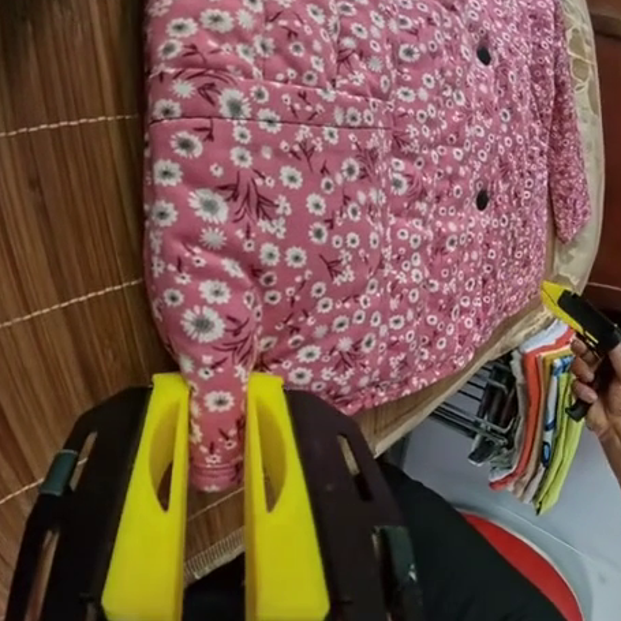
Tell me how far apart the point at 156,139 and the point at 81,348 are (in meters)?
0.09

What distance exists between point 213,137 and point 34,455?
5.81 inches

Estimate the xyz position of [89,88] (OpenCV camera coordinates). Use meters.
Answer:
(-0.078, -0.092, 0.123)

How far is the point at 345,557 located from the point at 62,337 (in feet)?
0.43

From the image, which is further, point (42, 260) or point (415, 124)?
point (415, 124)

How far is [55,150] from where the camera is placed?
0.390 ft

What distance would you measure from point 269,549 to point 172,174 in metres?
0.12

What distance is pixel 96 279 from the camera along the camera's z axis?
0.14 meters

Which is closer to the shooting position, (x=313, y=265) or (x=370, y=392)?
(x=313, y=265)

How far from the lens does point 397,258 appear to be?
23.9 centimetres

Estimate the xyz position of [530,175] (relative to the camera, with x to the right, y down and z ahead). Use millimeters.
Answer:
(266, -166, 426)

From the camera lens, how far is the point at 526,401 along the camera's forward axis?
81.4 centimetres

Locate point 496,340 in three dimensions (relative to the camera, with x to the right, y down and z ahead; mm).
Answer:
(260, 32, 520)

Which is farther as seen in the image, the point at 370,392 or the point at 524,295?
the point at 524,295

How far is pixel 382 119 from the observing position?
20.7 cm

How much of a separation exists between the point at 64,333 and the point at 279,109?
124mm

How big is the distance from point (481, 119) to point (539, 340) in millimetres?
647

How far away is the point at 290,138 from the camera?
154 mm

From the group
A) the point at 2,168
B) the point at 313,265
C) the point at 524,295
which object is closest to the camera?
the point at 2,168

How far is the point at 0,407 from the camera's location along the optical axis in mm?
114

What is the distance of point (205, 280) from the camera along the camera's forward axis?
0.13 meters

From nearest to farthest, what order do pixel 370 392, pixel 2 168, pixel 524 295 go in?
1. pixel 2 168
2. pixel 370 392
3. pixel 524 295

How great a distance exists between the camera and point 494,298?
0.38m
